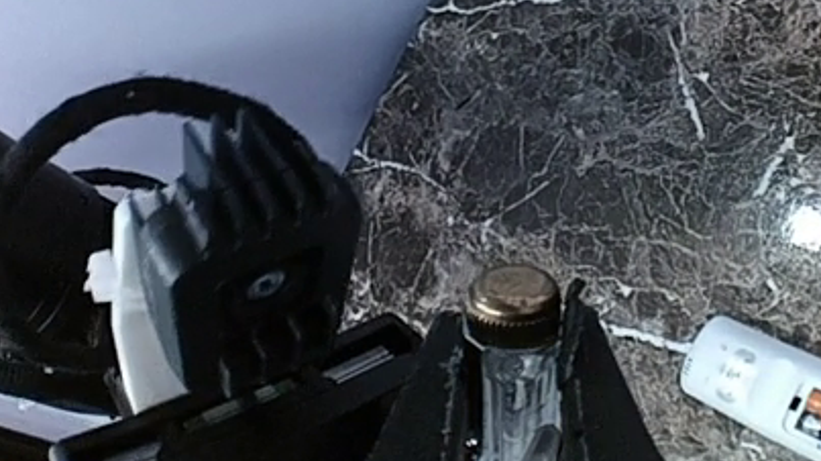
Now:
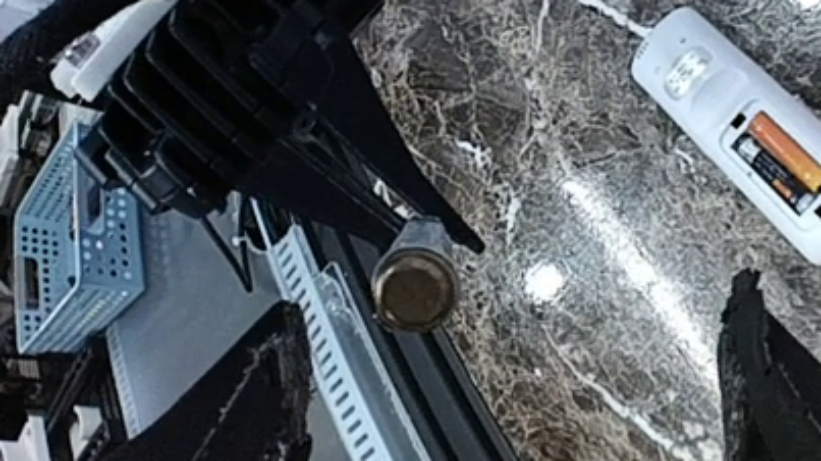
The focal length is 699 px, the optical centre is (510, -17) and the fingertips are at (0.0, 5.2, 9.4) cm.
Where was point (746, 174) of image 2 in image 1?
[815, 446]
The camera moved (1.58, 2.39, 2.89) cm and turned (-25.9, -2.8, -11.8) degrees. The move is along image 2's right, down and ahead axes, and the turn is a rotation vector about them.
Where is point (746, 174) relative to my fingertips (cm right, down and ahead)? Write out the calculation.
Same point in image 1: (815, 446)
Lens distortion: too large to triangulate
Depth ≈ 28.0 cm
Right of the camera ≈ 10.1 cm
Down from the camera ≈ 8.2 cm
Offset = (right, down, depth) - fingertips = (10.1, 8.2, 28.0) - (0.0, 5.2, 9.4) = (10.1, 3.0, 18.6) cm
Between the fingers? no
